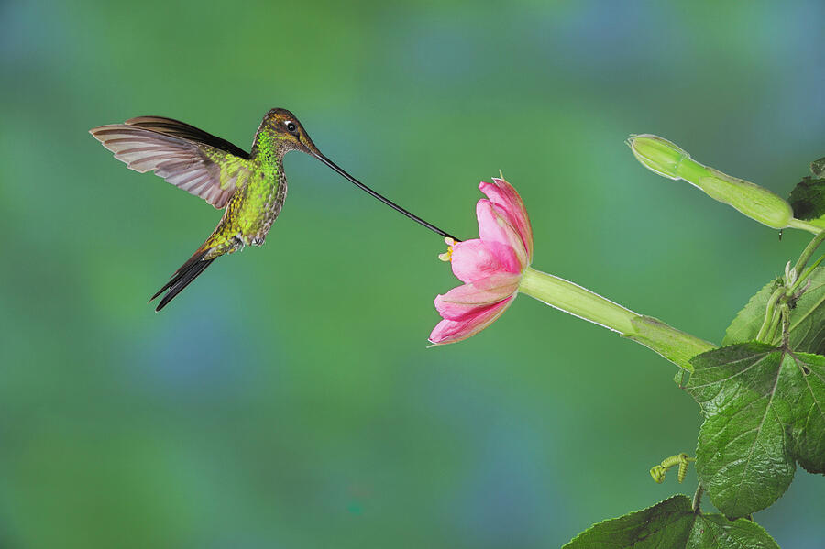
Need depth of the unopened flower bud near (711, 181) from the camera.
=> 55.5 centimeters
In three-dimensional space, how far apart are the green flower stem near (614, 316) and the unopened flower bud near (711, 181)?
=> 9.1 centimeters
Could you estimate how far the green flower stem near (614, 316) is from the camera?
=> 54.3 centimeters
i need the depth for the pink flower
=> 56.0 centimeters
What's the distance to point (771, 466) from the camera position?
=> 51.0 centimeters
Length of the straight line joining point (771, 466) and the pink flower near (486, 264)?
=> 17.6 centimeters
